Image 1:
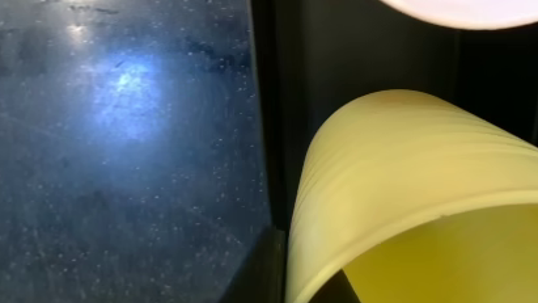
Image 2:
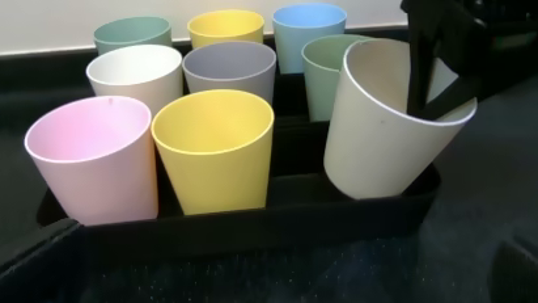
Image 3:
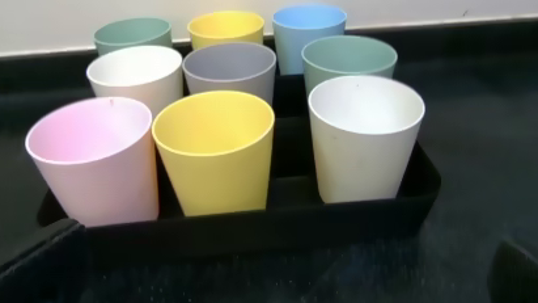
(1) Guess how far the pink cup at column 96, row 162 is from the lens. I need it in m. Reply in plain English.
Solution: Somewhere near 0.230 meters.
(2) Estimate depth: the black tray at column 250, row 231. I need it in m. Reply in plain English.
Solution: Estimated at 0.271 meters.
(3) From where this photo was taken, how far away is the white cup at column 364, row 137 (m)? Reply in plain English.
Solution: 0.242 meters or so.
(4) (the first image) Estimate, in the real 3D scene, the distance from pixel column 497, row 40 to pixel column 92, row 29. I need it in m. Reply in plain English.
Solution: The distance is about 0.145 meters.
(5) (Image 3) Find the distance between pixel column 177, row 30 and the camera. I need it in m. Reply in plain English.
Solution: The depth is 0.456 meters.
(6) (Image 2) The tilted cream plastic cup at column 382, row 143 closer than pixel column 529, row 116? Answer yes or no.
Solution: Yes.
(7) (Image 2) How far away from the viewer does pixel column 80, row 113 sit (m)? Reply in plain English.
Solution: Close to 0.278 meters.
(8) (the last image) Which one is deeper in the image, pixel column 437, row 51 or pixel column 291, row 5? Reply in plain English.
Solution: Pixel column 437, row 51 is further.
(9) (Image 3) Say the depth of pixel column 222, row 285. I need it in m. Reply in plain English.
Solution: The depth is 0.268 meters.
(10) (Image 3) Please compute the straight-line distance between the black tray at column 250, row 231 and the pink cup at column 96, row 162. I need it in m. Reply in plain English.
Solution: roughly 0.102 meters
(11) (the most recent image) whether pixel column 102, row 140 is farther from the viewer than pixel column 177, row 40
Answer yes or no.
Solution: No.
